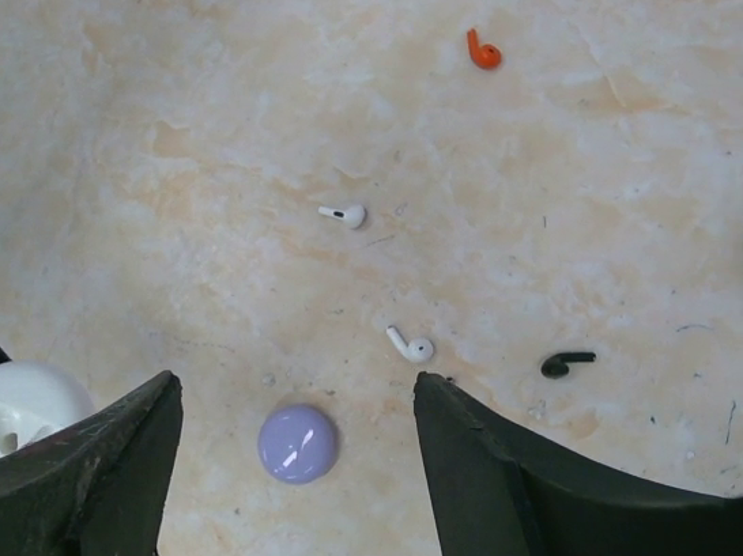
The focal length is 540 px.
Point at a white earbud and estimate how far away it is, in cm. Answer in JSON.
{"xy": [417, 351], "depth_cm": 33.1}
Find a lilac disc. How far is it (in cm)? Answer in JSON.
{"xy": [295, 439], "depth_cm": 33.3}
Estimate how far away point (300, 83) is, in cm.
39.2
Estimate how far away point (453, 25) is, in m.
0.370
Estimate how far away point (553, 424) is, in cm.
31.7
